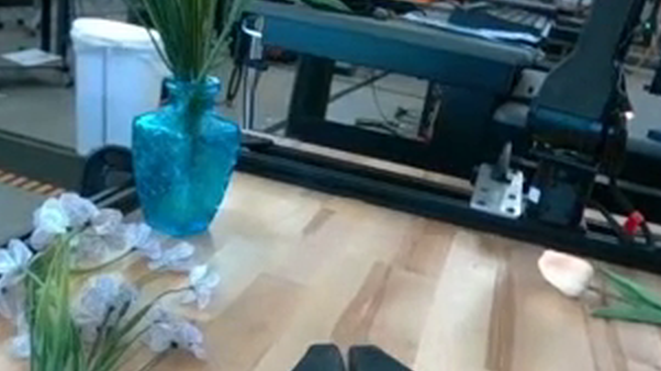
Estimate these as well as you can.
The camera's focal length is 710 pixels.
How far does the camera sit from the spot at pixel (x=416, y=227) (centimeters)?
About 71 centimeters.
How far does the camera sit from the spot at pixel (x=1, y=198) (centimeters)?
About 276 centimeters.
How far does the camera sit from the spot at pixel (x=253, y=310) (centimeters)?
About 49 centimeters.
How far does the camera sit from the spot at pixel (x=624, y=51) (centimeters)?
About 68 centimeters.
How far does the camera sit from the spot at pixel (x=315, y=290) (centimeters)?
About 54 centimeters.
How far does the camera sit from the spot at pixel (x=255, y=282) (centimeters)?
About 54 centimeters.
